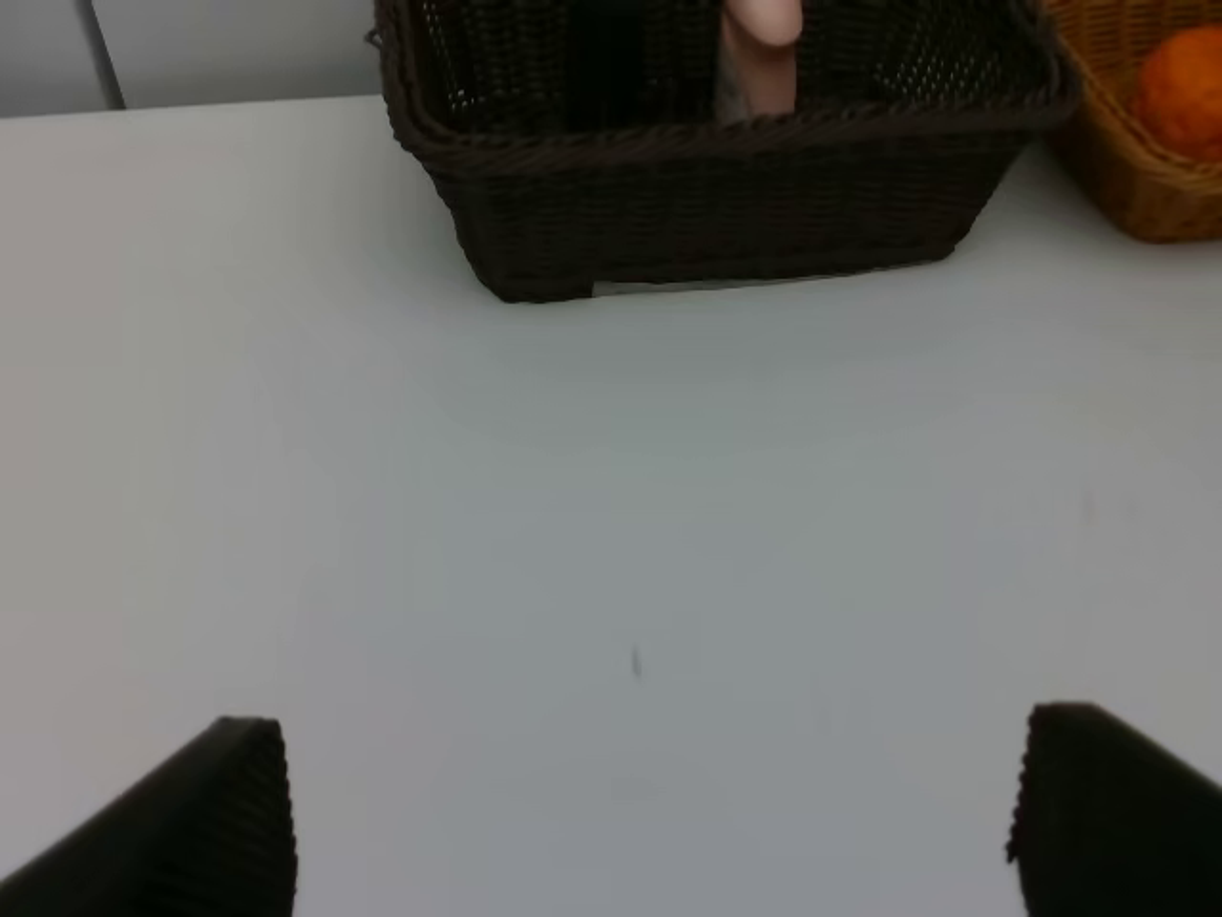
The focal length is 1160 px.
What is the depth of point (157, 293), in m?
0.54
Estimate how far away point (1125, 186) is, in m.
0.57
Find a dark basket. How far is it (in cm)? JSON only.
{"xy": [726, 191], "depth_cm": 50.1}
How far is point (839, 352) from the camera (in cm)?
53.2
